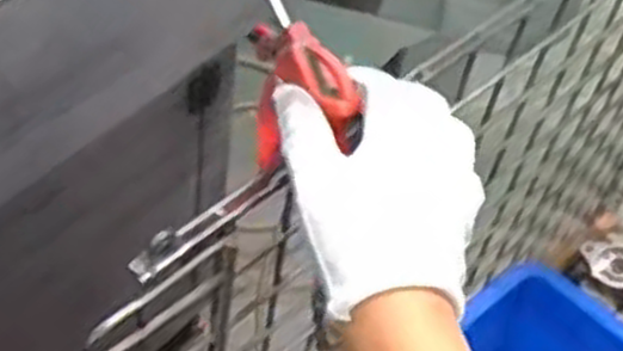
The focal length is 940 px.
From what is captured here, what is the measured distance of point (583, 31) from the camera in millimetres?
701

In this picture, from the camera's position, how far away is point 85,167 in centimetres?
81.2

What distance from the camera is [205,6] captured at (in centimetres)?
64.0

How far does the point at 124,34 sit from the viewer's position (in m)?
0.593

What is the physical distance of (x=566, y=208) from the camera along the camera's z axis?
3.479 feet

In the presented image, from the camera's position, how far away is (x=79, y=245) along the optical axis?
2.924 feet

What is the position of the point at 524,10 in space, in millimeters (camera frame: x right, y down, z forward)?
(127, -98, 582)

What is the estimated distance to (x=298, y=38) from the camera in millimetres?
450

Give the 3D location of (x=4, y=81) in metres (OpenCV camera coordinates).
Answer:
(-0.173, -0.053, 0.522)

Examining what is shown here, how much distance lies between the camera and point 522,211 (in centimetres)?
90.5

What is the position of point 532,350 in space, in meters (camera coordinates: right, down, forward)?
(0.215, 0.171, 0.920)

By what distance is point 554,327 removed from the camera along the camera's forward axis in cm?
89.8
